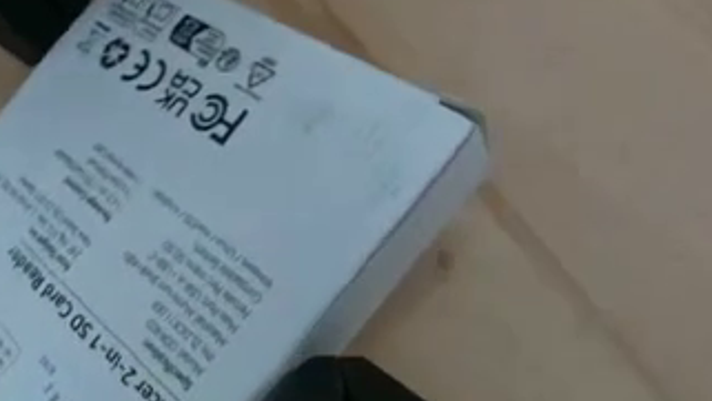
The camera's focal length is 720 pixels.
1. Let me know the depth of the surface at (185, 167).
Estimated at 0.110 m.
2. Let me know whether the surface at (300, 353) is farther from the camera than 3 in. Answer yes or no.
Yes.
